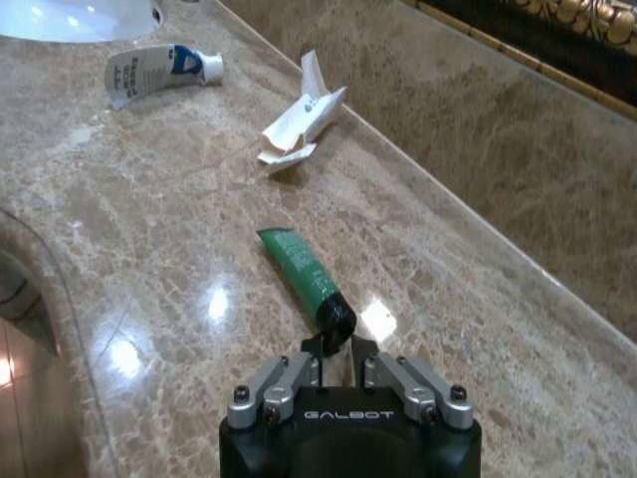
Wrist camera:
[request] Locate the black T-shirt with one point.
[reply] Not in this picture.
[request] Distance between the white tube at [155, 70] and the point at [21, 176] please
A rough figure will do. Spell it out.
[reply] Seventeen centimetres.
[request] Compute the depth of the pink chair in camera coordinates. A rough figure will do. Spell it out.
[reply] Not in frame.
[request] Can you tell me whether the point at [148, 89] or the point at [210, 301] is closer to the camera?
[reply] The point at [210, 301].
